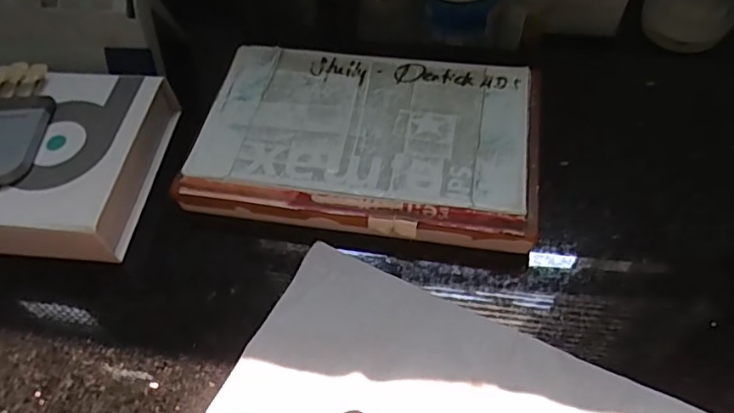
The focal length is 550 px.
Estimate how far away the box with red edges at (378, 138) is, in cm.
25.2
